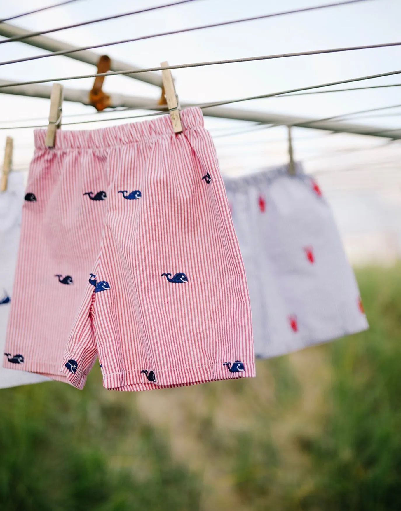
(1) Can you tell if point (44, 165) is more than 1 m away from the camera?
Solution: Nope.
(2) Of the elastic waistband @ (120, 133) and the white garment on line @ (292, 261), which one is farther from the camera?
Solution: I think the white garment on line.
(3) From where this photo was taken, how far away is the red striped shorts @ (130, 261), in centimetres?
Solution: It's roughly 74.4 cm from the lens.
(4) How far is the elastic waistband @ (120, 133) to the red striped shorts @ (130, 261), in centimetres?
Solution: Estimated: 15.4 cm.
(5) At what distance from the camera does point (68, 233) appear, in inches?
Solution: It's 31.9 in away.
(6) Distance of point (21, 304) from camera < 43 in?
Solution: Yep.
